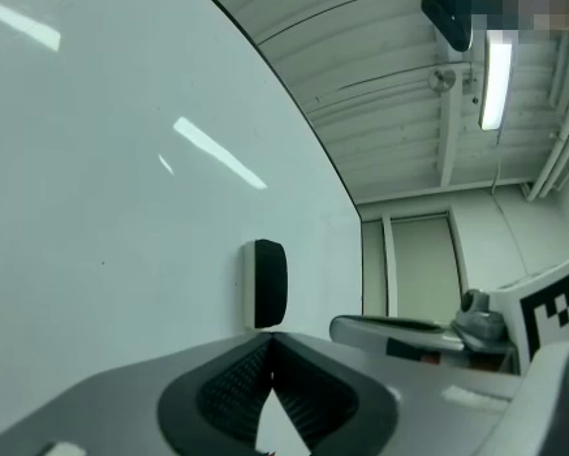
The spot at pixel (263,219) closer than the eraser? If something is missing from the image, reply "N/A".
no
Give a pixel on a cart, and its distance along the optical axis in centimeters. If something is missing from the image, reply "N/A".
N/A
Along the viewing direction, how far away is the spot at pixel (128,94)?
13.5 cm
